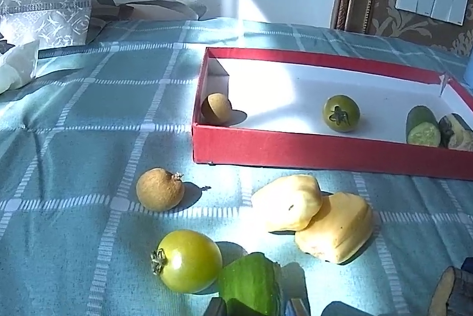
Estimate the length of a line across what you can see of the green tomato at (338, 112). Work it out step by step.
True size ≈ 3.4 cm
Edge pixels: (323, 107), (359, 119)
Size in pixels = √((359 - 323)² + (119 - 107)²) = 38 px
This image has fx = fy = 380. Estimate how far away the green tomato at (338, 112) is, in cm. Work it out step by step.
Distance = focal length · true size / size in pixels = 380 · 3.4 / 38 = 34.0 cm
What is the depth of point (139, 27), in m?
0.536
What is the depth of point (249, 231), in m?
0.244
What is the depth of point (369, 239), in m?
0.249
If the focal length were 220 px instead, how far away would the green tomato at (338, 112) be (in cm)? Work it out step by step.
Distance = focal length · true size / size in pixels = 220 · 3.4 / 38 = 19.7 cm
